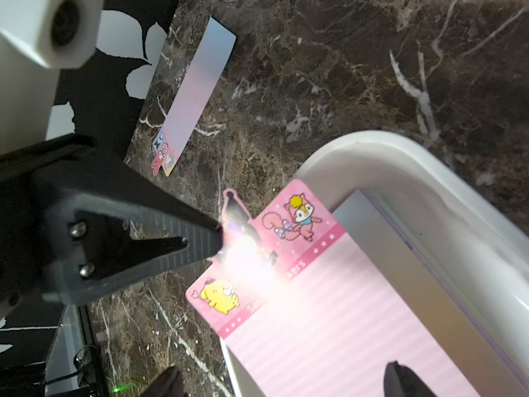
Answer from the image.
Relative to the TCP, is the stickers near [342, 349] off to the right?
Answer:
yes
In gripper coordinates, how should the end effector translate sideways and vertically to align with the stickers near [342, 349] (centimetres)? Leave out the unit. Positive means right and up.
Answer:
3.0, -3.5
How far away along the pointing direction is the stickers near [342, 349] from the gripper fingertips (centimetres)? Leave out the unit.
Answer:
3.9
